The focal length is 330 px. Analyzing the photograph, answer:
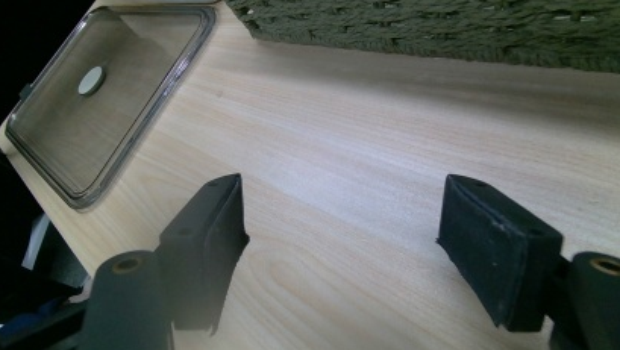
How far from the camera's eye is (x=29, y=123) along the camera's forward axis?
392 mm

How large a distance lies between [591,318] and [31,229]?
1.660 meters

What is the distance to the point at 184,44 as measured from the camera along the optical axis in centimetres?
28.8

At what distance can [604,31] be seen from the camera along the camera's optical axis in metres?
0.107

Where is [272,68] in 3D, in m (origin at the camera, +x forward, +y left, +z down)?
(0.217, 0.025, -0.070)

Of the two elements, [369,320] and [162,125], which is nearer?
[369,320]

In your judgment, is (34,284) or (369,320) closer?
(369,320)

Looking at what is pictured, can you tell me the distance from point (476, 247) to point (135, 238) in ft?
0.670

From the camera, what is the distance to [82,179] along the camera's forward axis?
273 mm

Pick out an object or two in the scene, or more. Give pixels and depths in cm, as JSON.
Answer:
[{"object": "table", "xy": [356, 131], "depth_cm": 16.4}]

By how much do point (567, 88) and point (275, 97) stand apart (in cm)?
14.5

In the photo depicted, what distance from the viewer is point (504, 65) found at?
140 mm

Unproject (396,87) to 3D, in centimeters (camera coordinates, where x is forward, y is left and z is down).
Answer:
(16.3, -4.3, -4.4)

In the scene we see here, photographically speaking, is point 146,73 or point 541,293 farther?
point 146,73

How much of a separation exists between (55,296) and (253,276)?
0.459 metres

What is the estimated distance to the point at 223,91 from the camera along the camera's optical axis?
233 mm

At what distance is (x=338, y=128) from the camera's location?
0.170 metres

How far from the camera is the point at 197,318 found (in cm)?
7.3
